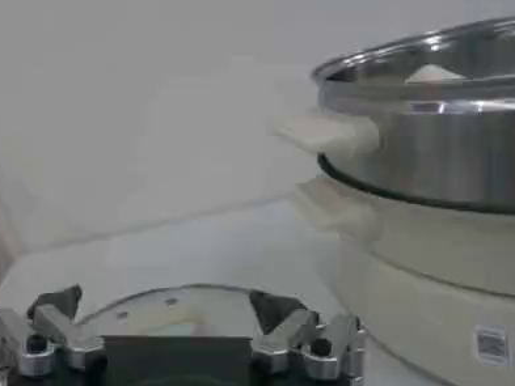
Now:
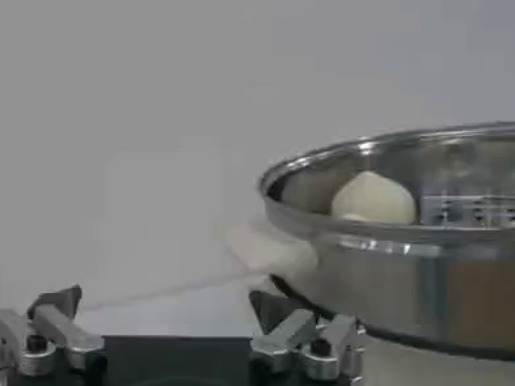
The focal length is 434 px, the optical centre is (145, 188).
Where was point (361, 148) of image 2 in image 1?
[427, 43]
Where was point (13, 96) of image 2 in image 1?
[51, 12]
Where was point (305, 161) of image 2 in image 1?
[363, 58]
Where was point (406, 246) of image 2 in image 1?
[480, 104]
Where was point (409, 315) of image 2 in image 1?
[480, 181]
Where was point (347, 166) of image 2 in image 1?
[410, 63]
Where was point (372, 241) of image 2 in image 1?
[442, 104]
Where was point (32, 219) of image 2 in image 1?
[73, 140]
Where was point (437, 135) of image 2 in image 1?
[514, 23]
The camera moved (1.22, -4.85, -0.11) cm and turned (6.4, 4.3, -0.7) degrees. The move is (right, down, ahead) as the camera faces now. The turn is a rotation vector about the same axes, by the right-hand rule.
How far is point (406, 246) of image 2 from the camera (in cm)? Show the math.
Match in image 1: (480, 104)
Lens distortion: small
Without the rotation = (480, 104) rotated by (-6.4, -4.3, 0.7) degrees = (427, 160)
Shift in y = 160 - 246 = -86 px
Pixels from centre = 160 - 188 = -28 px
Depth = (focal length * move down - pixels from centre * move ahead) / shift = (434 * (-4.85) - (-28) * (-0.11)) / (-86) = (-2104.9 - 3.08) / (-86) = -2107.98 / (-86) = 24.5 cm
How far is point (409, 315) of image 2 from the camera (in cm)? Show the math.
Match in image 1: (480, 181)
Lens distortion: small
Without the rotation = (480, 181) rotated by (-6.4, -4.3, 0.7) degrees = (432, 232)
Shift in y = 232 - 315 = -83 px
Pixels from centre = 232 - 188 = 44 px
Depth = (focal length * move down - pixels from centre * move ahead) / shift = (434 * (-4.85) - 44 * (-0.11)) / (-83) = (-2104.9 - (-4.84)) / (-83) = -2100.06 / (-83) = 25.3 cm
